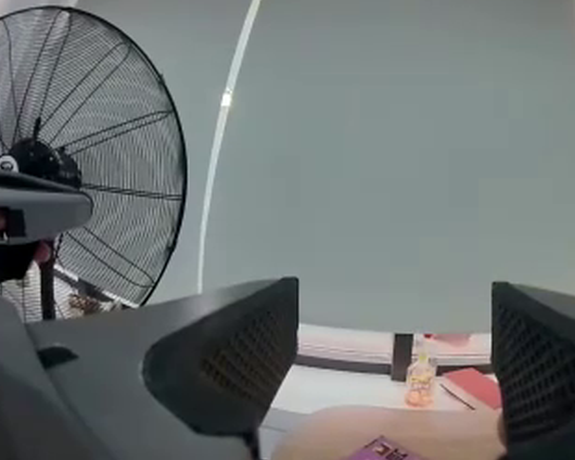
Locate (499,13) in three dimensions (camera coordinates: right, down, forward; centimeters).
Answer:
(95.3, -100.9, 80.8)

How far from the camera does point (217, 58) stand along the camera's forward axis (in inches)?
49.68

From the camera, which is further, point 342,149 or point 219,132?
point 219,132

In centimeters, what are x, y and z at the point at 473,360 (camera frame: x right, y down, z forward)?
(75.7, 64.2, 108.9)

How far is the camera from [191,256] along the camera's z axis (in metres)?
1.334

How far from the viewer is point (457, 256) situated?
0.987m

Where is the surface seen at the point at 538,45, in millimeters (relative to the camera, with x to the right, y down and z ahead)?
(1133, -827, 762)

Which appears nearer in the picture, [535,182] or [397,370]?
[535,182]

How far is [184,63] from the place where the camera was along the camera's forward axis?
4.349 feet

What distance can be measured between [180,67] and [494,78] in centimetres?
153.3

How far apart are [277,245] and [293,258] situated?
0.084 meters

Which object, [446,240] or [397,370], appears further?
[397,370]

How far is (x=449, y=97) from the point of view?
93.7 centimetres

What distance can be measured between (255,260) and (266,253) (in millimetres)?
58

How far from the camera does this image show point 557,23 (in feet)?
2.304

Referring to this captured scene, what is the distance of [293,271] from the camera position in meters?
1.189

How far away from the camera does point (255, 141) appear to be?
1.209 meters

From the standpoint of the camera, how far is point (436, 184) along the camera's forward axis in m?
0.987

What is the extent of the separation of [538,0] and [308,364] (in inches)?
85.55

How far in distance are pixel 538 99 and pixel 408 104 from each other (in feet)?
2.052

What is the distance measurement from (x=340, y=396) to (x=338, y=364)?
0.171 meters
